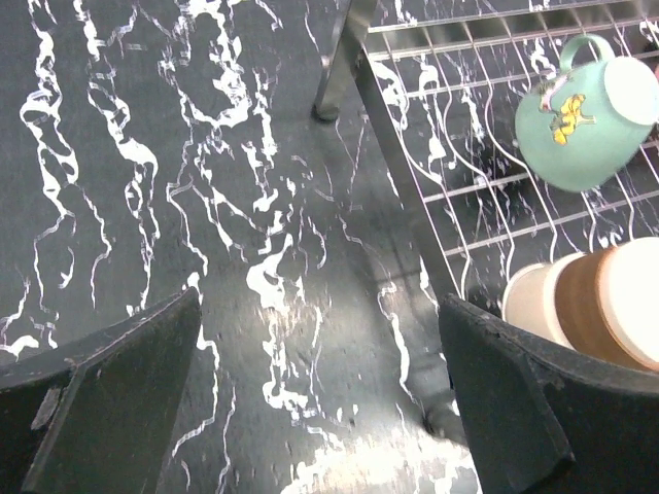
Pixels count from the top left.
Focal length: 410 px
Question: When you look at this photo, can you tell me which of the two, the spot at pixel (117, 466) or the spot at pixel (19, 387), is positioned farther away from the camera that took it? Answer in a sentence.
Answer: Given the spot at pixel (117, 466) and the spot at pixel (19, 387), the farther one from the lens is the spot at pixel (117, 466).

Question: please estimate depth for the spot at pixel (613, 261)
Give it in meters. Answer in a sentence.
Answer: From where the picture was taken, the spot at pixel (613, 261) is about 0.198 meters away.

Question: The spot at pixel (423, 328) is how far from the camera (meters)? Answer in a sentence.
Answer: The picture puts the spot at pixel (423, 328) at a depth of 0.307 meters.

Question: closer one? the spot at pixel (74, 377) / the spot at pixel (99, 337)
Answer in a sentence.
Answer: Between the spot at pixel (74, 377) and the spot at pixel (99, 337), the lens is nearest to the spot at pixel (74, 377).

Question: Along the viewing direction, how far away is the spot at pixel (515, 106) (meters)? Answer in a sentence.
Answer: The camera sees the spot at pixel (515, 106) at a depth of 0.378 meters.

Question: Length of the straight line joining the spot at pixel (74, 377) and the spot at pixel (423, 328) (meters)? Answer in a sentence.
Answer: The real-world distance between the spot at pixel (74, 377) and the spot at pixel (423, 328) is approximately 0.266 meters.

